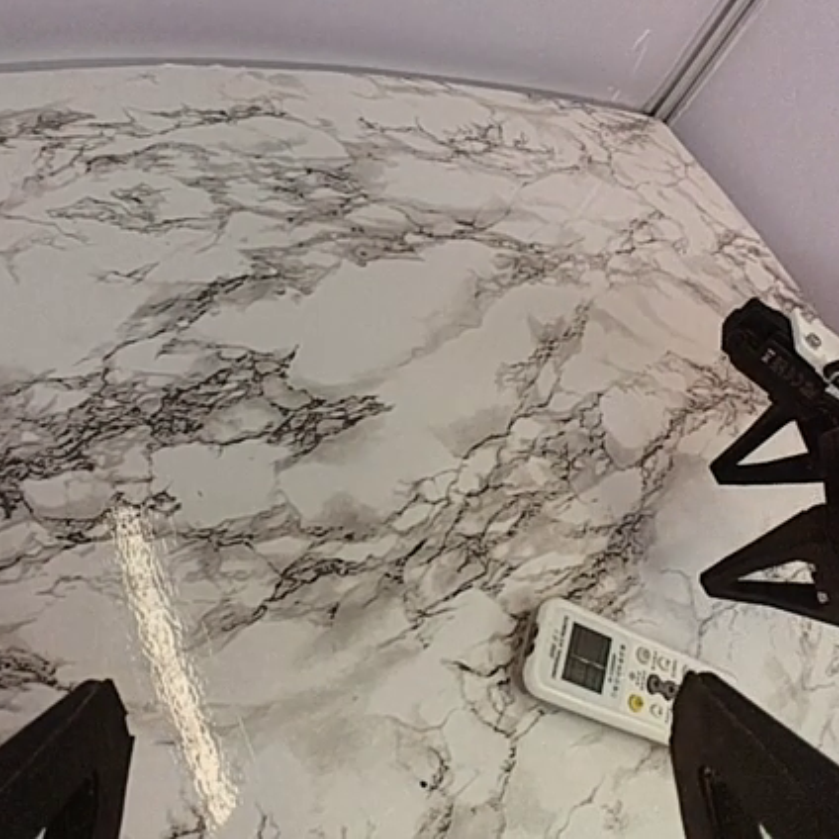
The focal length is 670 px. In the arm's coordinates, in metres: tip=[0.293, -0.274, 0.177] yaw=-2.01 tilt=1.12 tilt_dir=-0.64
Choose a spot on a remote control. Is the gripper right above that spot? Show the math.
Remote control: at (588, 665)
Going straight down, the gripper lands at: (231, 776)
Offset right in the picture ≈ 0.151 m
Offset up in the picture ≈ 0.050 m
Picture right, in the arm's axes = (cos(yaw), sin(yaw)) = (cos(-2.01), sin(-2.01)) = (-0.425, -0.905)
Picture up, in the arm's axes = (-sin(yaw), cos(yaw)) = (0.905, -0.425)
Move = offset right × picture right + offset up × picture up = 0.151 × (-0.425, -0.905) + 0.050 × (0.905, -0.425) = (-0.019, -0.158) m
Target = tip + move = (0.293, -0.274) + (-0.019, -0.158) = (0.274, -0.432) m
Distance to move = √((-0.019)² + (-0.158)²) = 0.159 m
Lined up (within 0.02 m)? 0.159 ≥ 0.02, so no
